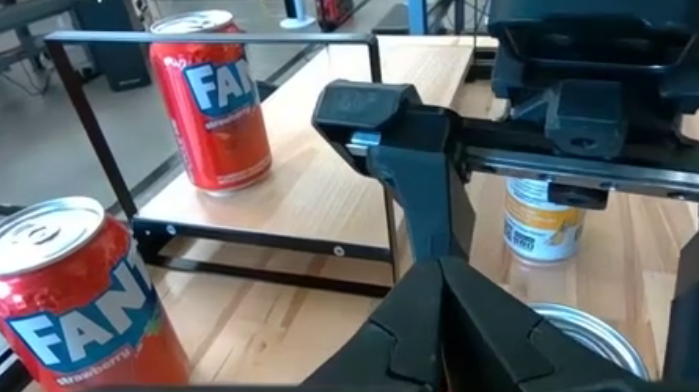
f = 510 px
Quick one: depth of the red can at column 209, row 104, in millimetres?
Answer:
The camera is 354 millimetres from the red can at column 209, row 104.
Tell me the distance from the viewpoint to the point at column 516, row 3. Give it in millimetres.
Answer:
The point at column 516, row 3 sits about 120 millimetres away.
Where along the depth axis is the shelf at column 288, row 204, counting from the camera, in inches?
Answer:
The shelf at column 288, row 204 sits about 14.8 inches away.
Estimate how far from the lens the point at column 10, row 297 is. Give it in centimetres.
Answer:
Somewhere near 22.3 centimetres.
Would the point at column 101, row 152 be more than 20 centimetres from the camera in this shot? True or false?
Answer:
True.
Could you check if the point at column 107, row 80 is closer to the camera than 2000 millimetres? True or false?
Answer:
False.
